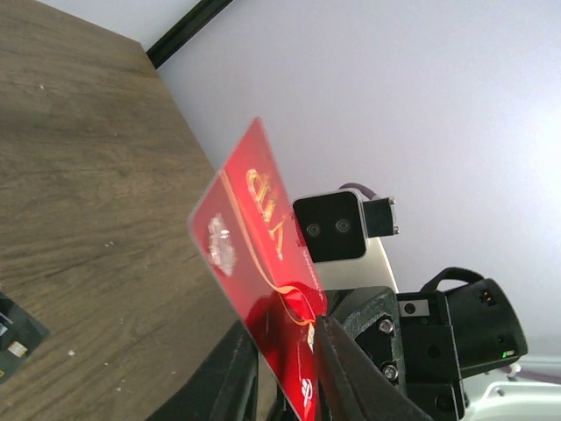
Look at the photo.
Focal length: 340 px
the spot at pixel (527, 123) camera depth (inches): 23
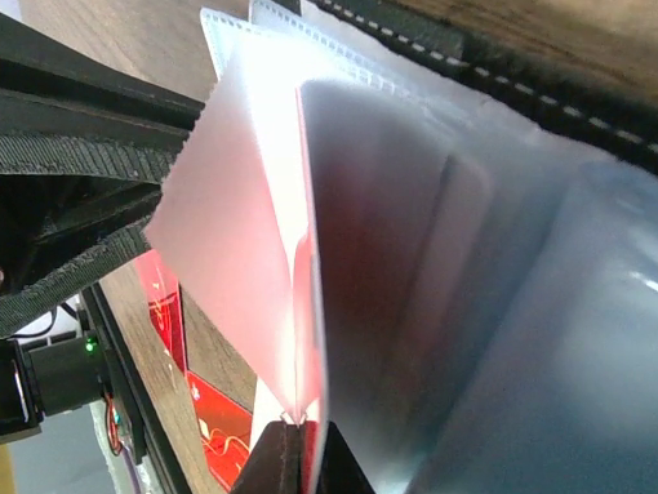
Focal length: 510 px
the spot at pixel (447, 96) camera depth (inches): 3
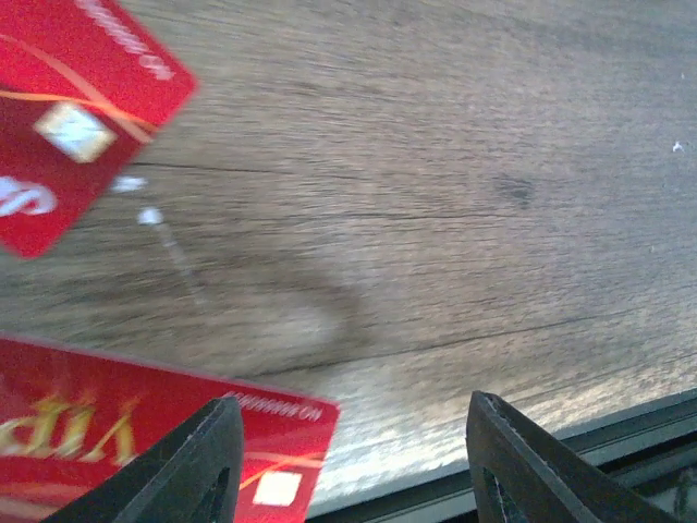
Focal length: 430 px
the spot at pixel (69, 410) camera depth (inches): 4
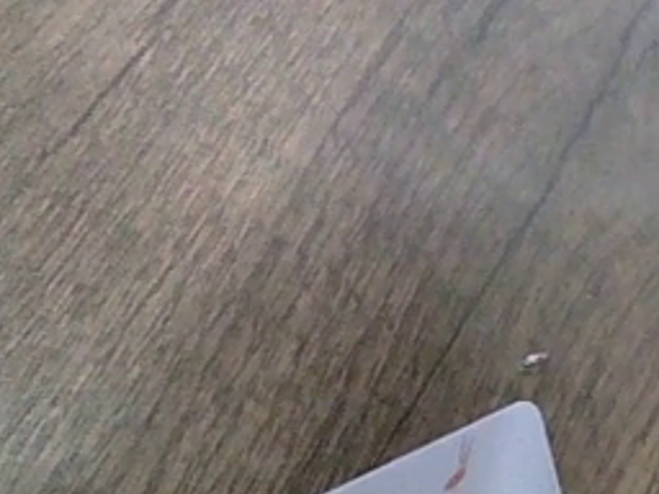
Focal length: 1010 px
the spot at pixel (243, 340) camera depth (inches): 4
